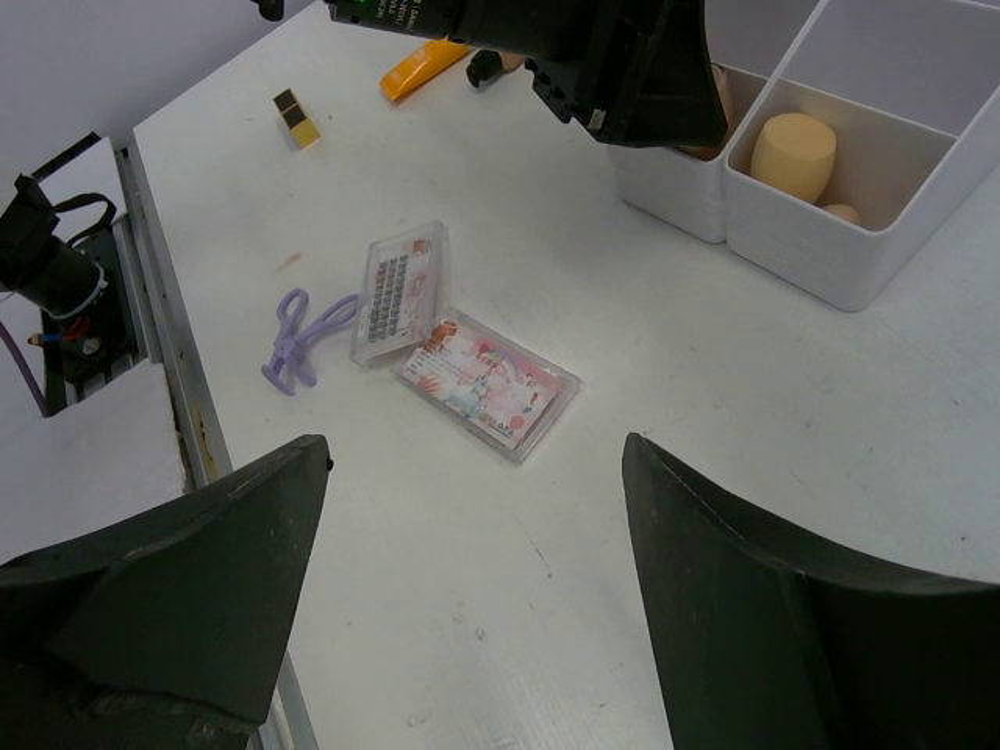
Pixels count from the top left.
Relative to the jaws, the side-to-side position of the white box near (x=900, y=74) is 22 cm right.
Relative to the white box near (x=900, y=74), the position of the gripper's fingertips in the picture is lower.
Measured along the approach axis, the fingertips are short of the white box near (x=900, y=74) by 25 cm.
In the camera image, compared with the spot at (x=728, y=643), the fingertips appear higher.
